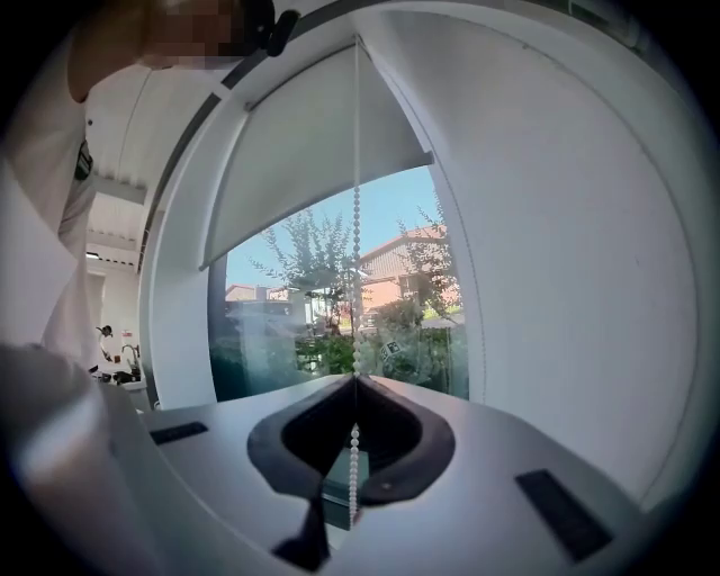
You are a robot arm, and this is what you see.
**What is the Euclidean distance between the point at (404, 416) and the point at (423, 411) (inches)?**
I'd say 0.4 inches.

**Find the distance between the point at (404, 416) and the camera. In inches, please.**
Its depth is about 2.6 inches.

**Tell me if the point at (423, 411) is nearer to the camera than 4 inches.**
Yes

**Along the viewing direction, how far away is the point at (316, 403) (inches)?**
Close to 2.7 inches.

